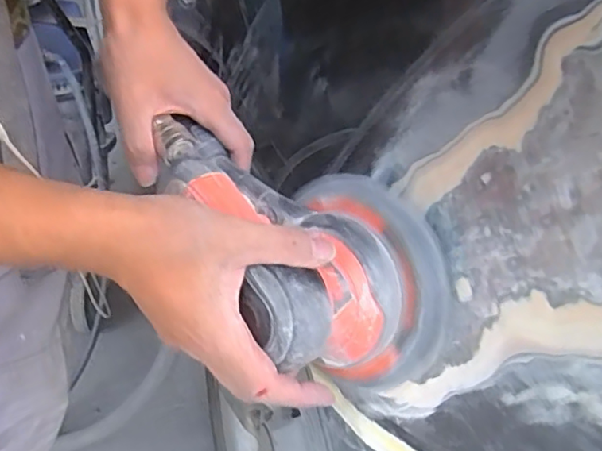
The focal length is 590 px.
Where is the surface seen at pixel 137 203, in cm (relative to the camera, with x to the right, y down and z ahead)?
(-8.9, -1.2, 31.9)

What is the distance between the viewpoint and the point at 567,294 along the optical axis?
11.95 inches

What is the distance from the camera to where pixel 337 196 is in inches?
15.45

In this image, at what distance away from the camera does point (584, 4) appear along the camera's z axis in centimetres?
29.4

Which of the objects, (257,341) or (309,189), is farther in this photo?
(309,189)

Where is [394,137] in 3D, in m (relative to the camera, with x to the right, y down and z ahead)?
(0.065, -0.061, 0.408)

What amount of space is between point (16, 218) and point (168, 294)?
84 mm

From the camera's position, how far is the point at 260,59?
23.42 inches

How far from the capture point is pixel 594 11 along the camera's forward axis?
289 millimetres

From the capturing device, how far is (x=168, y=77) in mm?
402

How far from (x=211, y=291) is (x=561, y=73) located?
0.22 m

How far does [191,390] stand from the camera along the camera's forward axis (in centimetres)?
119.3

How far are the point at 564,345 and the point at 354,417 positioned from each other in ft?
0.54

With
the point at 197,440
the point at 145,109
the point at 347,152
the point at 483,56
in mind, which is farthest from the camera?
the point at 197,440

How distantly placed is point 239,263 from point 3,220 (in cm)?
12.0

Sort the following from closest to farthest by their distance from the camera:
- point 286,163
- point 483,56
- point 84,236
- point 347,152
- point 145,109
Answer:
1. point 84,236
2. point 483,56
3. point 145,109
4. point 347,152
5. point 286,163

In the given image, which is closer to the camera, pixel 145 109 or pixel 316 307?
pixel 316 307

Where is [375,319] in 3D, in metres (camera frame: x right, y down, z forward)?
(0.045, 0.057, 0.354)

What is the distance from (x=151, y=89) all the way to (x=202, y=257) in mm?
143

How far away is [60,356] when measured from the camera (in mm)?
610

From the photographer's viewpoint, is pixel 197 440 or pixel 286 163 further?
pixel 197 440

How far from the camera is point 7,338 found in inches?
22.12

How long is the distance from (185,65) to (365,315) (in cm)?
21.5
